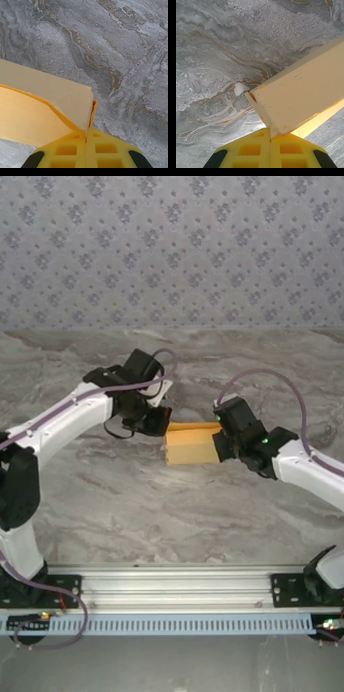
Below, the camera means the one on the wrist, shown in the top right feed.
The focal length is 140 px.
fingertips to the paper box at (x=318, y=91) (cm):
4.5
